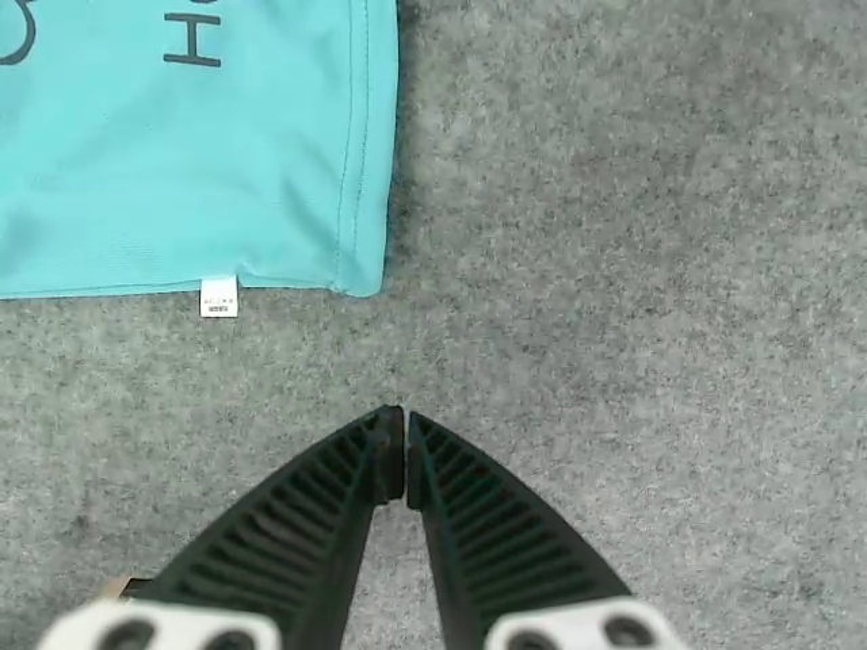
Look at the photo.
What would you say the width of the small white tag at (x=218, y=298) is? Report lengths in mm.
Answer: 15 mm.
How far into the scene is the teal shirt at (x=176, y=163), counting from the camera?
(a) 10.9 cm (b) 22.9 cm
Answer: (b)
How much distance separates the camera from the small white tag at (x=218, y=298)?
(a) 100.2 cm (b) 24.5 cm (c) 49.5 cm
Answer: (b)
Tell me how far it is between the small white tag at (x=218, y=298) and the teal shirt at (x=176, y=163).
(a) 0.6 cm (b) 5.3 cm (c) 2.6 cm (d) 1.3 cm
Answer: (b)
